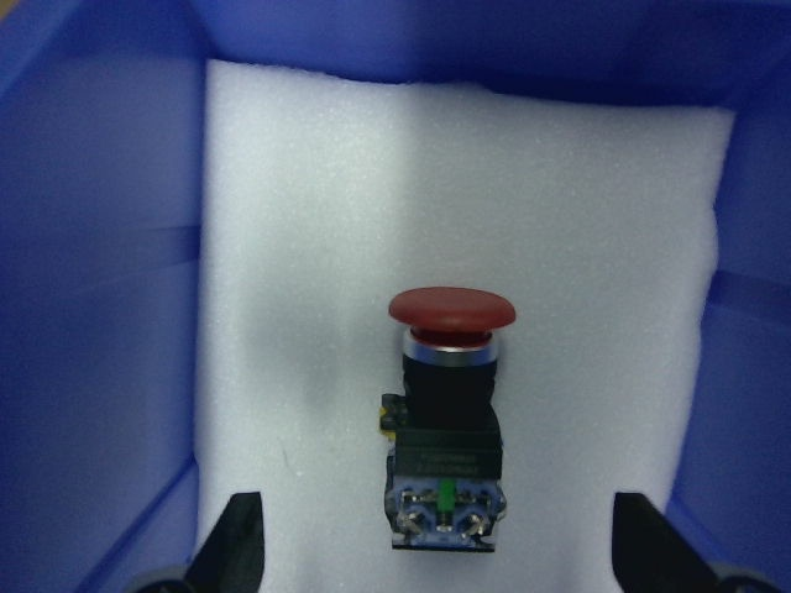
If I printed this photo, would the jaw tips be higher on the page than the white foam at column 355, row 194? no
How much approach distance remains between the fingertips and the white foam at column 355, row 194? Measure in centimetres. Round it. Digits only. 4
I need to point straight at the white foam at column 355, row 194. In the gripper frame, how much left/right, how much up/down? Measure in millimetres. 27 left, then 88 up
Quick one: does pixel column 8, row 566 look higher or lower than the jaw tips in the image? lower
